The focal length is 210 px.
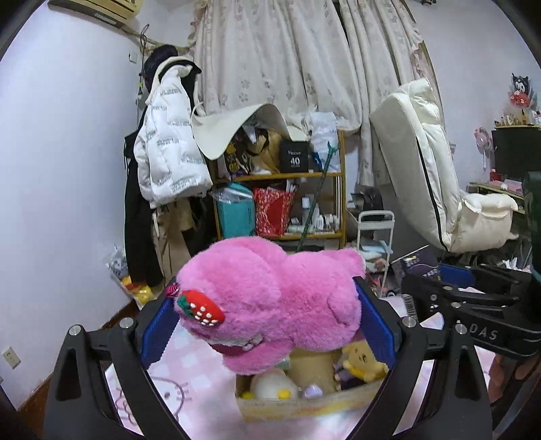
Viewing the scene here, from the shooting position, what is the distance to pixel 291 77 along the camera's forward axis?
1.130 meters

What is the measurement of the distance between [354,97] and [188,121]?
949mm

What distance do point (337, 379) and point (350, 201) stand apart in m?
1.041

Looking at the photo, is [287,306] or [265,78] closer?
[287,306]

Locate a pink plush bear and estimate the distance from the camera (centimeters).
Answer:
(271,298), 8.6 centimeters

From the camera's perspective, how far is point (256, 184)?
1101 mm

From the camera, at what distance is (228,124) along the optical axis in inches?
35.38

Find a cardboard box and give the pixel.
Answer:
(298, 406)

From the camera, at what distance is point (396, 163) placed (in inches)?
35.47

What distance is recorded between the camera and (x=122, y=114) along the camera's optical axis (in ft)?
3.193

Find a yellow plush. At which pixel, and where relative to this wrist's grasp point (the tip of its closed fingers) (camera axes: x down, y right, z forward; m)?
[363,366], offset (0.178, 0.142, 0.097)

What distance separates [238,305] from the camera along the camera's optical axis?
3.21 inches

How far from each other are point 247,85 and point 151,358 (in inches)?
57.46

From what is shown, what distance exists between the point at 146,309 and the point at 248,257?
0.054 m

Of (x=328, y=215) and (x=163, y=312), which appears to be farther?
(x=328, y=215)

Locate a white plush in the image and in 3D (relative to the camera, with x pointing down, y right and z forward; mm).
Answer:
[271, 388], at (210, 4, 200)

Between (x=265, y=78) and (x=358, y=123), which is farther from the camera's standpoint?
(x=265, y=78)

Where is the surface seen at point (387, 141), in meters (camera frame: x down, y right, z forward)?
(-0.417, 0.636, 0.919)

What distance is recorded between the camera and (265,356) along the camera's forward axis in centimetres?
8.6

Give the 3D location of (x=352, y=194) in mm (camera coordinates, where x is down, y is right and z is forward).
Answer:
(-142, 464, 1069)

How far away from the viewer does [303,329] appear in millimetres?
86
